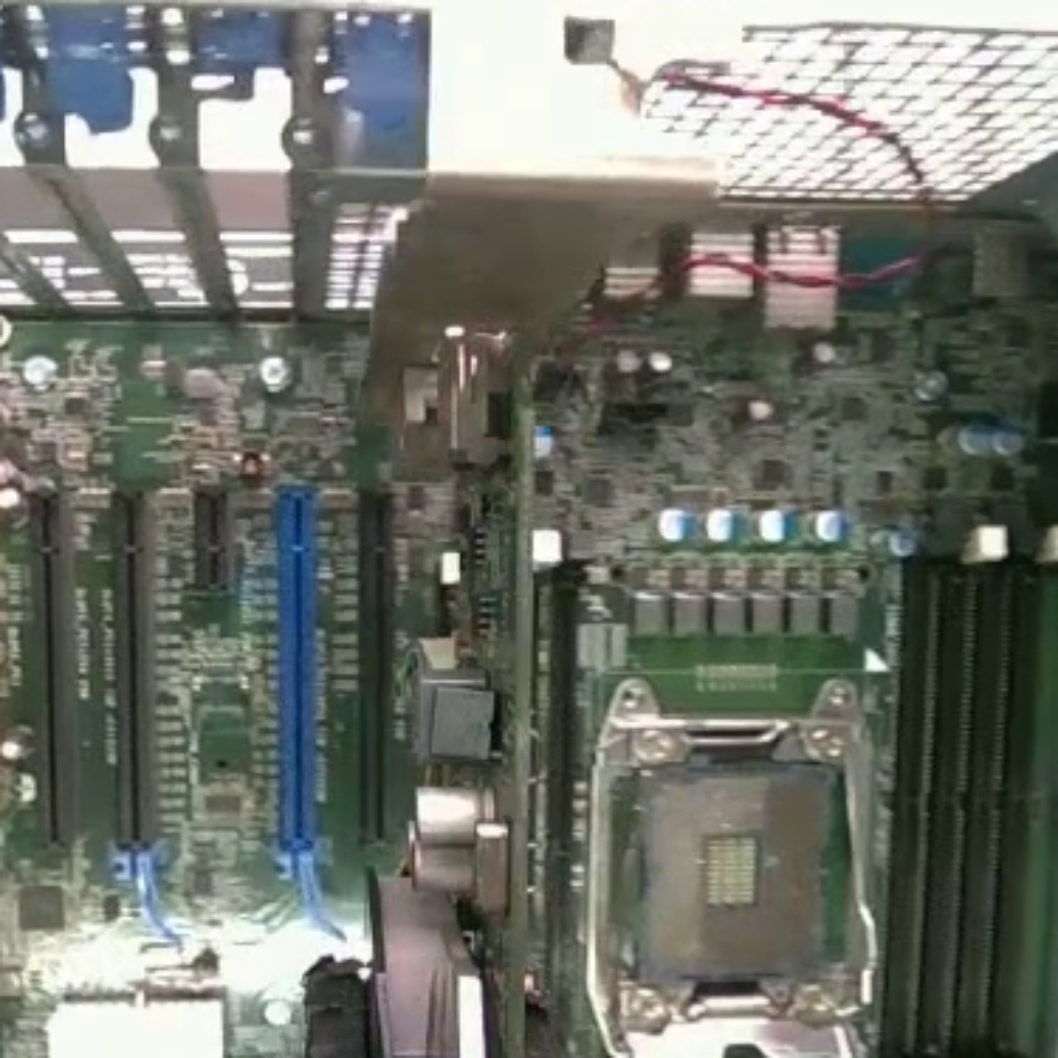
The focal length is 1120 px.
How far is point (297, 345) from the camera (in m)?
0.28
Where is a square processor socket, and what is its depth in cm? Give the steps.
Position in the image: (729, 842)
Edges: (736, 768), (736, 977)
Span in the image = 977 − 768 = 209 px
Physical span ≈ 5.7 cm
Depth = focal length × physical span ÷ span in the image = 1120 × 5.7 ÷ 209 = 30.5 cm
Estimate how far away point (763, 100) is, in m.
0.18
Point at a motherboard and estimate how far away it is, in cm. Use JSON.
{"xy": [179, 636], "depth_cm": 28.2}
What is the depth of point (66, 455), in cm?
27.8
